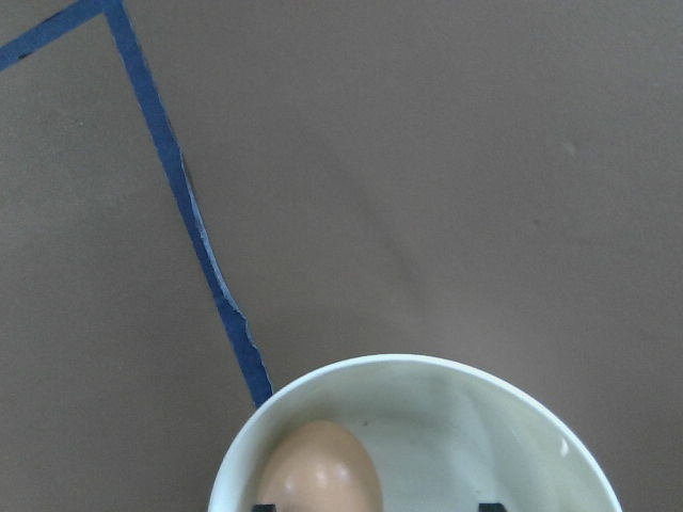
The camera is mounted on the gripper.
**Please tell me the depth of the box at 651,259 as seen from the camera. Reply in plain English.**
I can't find the box in this picture.

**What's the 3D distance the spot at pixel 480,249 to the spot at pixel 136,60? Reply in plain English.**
About 16.2 cm.

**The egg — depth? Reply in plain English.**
Maybe 16.1 cm.

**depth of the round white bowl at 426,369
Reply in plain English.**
The depth is 16.8 cm.

